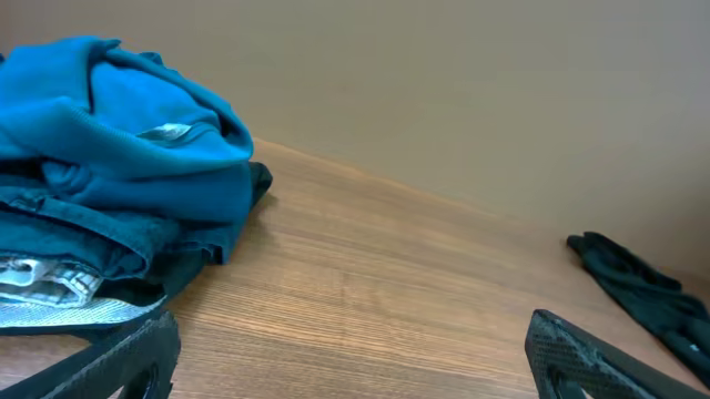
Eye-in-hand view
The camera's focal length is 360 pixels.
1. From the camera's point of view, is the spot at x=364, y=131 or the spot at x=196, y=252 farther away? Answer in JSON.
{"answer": "spot at x=364, y=131"}
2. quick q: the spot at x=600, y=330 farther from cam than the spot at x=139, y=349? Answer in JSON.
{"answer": true}
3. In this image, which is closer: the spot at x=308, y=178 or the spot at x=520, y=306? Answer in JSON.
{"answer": "spot at x=520, y=306"}
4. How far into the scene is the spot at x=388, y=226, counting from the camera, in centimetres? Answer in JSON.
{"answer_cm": 50.9}
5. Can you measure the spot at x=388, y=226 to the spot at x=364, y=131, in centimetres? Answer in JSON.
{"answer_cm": 18.4}
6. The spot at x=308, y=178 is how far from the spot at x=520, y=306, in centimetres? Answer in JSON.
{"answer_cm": 33.8}
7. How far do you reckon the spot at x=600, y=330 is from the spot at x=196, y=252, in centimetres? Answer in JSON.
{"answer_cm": 51.7}
